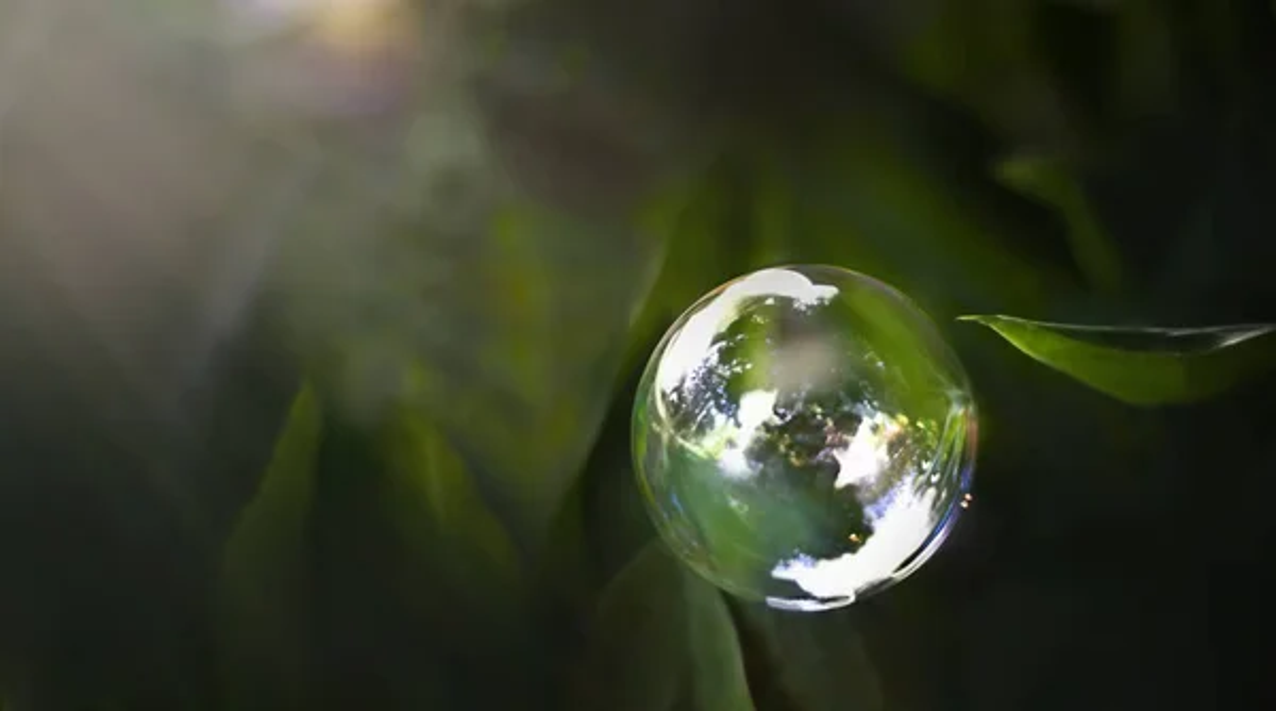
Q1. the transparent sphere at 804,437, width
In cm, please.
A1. 3.8 cm.

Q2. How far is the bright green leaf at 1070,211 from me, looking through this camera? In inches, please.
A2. 9.3 in.

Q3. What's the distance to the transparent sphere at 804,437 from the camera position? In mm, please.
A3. 196 mm.

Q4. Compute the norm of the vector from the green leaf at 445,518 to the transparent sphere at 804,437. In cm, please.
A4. 5.7 cm.

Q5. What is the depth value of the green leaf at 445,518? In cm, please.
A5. 23.1 cm.

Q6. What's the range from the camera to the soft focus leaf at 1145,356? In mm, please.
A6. 234 mm.

